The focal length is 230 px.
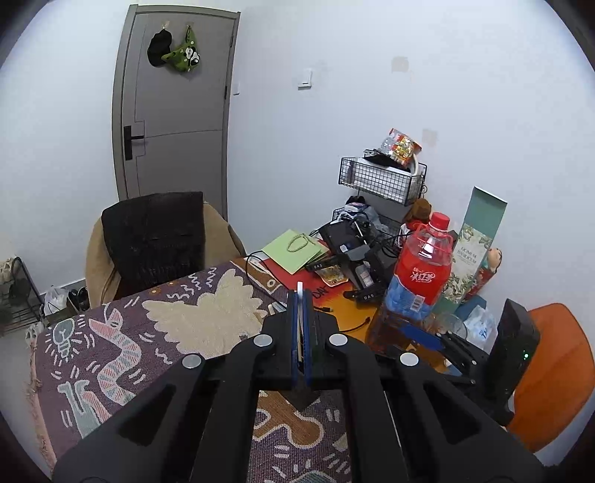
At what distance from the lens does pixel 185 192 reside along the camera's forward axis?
2.065 feet

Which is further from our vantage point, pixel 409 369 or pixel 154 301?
pixel 154 301

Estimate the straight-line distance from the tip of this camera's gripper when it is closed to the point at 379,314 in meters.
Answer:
0.29

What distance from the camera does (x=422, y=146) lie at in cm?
64.6

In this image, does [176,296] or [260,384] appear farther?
[176,296]

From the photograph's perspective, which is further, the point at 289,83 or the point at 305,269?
the point at 289,83

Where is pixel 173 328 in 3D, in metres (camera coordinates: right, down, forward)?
(-0.256, 0.188, 0.399)

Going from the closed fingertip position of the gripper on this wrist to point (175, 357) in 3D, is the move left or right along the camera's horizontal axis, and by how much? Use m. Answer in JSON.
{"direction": "left", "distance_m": 0.226}

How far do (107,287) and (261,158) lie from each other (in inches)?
44.77

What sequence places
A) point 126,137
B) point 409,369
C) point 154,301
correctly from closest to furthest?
point 409,369 → point 154,301 → point 126,137

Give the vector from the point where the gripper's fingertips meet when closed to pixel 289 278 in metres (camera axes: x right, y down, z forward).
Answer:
(-0.019, 0.072, 0.471)

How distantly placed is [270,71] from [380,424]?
1459mm

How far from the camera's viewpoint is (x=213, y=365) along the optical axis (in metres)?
0.07

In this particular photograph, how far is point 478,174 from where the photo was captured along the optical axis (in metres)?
0.52

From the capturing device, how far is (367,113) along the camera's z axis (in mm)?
759

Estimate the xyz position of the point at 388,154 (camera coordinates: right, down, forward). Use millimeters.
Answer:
(287, -265, 646)

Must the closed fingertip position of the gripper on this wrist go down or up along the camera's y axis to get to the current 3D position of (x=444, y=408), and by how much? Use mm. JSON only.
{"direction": "down", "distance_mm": 18}

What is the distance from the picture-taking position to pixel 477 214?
38.0 cm

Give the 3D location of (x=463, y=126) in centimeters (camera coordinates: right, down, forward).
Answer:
(51.8, -35.1, 51.1)

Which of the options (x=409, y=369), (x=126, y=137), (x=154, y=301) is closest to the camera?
(x=409, y=369)

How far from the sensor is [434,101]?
553 millimetres

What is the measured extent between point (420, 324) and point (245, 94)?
1.58 metres

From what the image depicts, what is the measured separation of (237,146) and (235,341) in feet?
4.79

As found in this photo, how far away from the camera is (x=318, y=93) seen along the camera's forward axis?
0.90m

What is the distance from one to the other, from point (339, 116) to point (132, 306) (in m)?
0.98

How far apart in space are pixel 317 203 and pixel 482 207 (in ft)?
2.62

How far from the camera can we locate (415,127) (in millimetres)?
639
